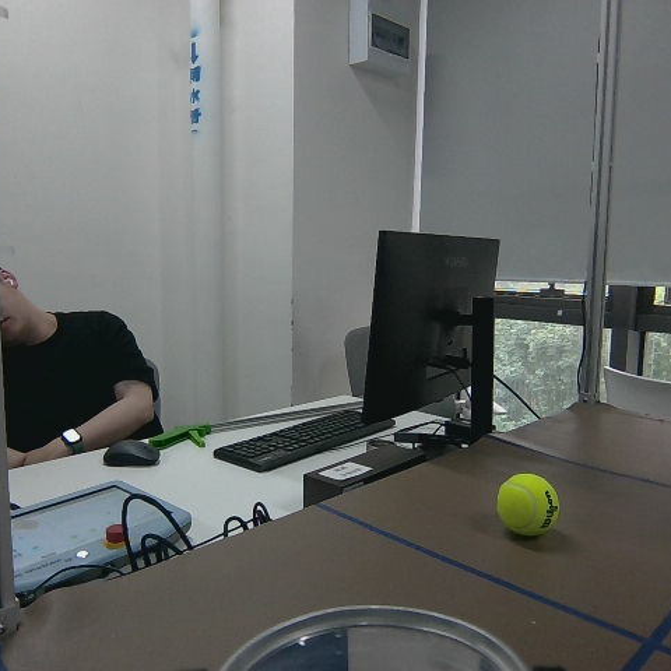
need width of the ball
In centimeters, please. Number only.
6.6
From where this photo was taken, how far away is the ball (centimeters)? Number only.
71.3
